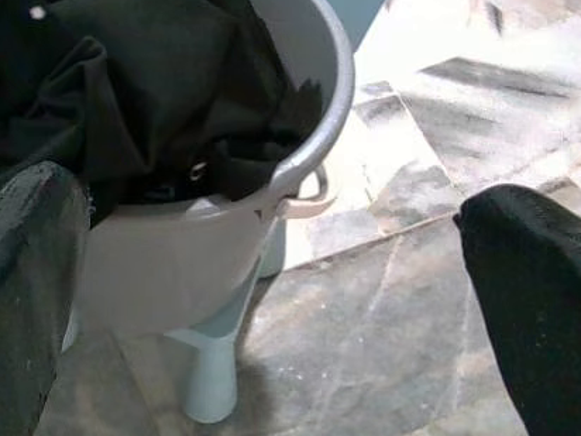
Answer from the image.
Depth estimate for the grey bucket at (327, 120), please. Roughly 16.3 inches from the viewpoint.
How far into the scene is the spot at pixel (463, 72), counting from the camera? Roughly 52.2 inches.
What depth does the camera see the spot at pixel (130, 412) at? It's about 32.9 inches away.
